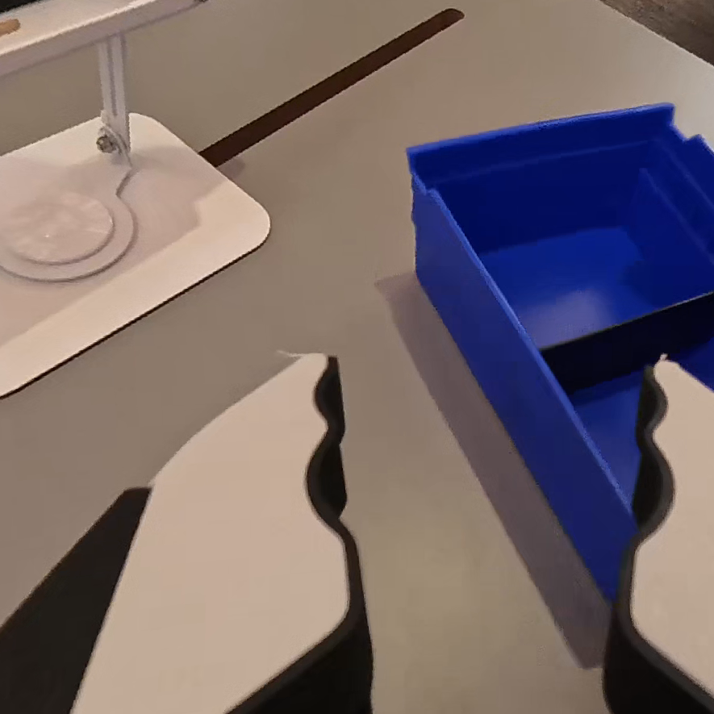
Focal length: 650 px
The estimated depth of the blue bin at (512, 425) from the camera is 389 millimetres.
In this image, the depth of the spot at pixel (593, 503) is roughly 314 millimetres.
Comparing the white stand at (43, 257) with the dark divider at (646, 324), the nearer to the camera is the dark divider.
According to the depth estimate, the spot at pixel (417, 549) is 365 millimetres from the camera.
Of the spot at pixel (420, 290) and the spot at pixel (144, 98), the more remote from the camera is the spot at pixel (144, 98).
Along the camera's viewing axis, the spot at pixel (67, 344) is 439 millimetres out.
